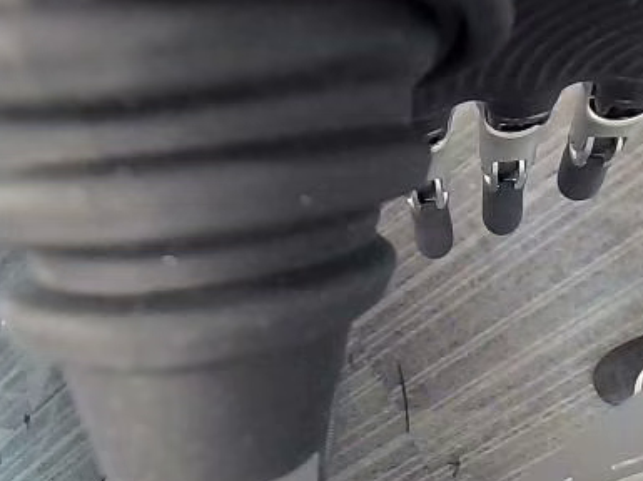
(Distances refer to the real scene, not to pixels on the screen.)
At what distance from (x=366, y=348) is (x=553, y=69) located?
0.53 metres

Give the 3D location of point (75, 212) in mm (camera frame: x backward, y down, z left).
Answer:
(-48, -2, 21)

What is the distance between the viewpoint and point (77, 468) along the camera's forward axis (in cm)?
80.3

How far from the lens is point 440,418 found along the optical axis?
21.56 inches

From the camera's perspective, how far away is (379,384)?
0.59 meters

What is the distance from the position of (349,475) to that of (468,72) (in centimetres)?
59.6

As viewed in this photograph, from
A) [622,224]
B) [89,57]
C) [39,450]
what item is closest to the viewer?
[89,57]

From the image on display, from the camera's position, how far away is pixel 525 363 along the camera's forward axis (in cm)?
51.3

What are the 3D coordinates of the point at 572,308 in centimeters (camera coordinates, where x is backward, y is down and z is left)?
(-50.0, 7.0, -26.3)

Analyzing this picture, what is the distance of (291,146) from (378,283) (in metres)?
0.02

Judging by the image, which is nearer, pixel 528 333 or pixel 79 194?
pixel 79 194

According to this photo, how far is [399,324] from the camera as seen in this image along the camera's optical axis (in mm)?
588

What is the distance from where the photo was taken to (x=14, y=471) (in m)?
0.87

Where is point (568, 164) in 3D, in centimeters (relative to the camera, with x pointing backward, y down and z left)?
(-17.4, -2.7, -8.7)

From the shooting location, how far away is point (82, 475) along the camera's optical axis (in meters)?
0.80

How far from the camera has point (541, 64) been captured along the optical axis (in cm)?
9.7

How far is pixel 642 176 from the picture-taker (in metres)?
0.49

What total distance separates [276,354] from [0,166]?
0.03 metres

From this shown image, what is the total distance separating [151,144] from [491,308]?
540 millimetres

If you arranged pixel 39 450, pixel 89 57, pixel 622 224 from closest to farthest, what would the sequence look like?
1. pixel 89 57
2. pixel 622 224
3. pixel 39 450

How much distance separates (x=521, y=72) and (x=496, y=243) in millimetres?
478

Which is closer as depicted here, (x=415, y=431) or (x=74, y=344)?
(x=74, y=344)
